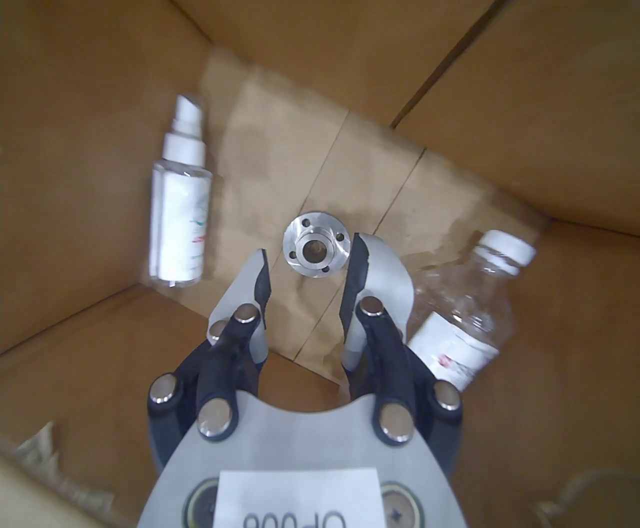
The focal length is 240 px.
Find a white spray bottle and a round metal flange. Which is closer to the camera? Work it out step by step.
White spray bottle: pixel (181, 219), depth ≈ 17.3 cm
Round metal flange: pixel (315, 247), depth ≈ 19.6 cm
Compare the depths: 17.3 < 19.6
Closer: white spray bottle
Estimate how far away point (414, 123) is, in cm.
14.1
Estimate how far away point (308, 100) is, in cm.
17.4
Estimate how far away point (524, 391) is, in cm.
13.2
